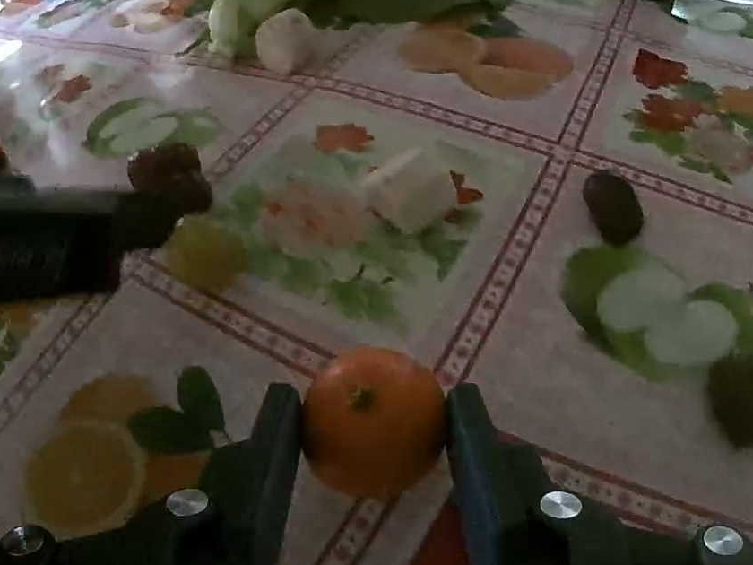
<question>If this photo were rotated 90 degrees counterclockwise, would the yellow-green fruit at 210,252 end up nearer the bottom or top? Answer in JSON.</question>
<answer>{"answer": "bottom"}</answer>
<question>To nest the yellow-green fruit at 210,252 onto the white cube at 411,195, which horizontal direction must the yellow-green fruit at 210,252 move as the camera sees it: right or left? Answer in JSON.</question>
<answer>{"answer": "right"}</answer>
